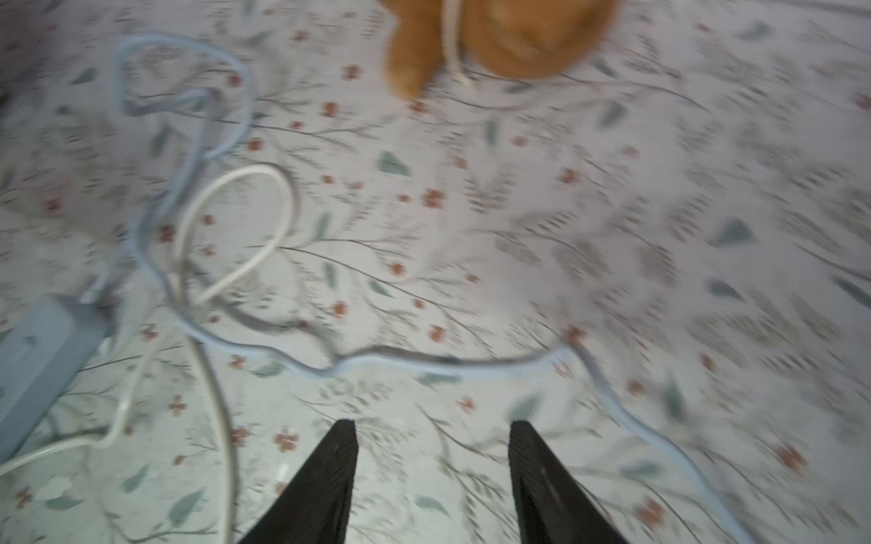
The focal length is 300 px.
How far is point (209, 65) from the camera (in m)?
0.307
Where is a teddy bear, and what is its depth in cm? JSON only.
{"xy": [524, 38], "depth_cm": 20.7}
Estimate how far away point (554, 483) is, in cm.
6.8
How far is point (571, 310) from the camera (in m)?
0.221
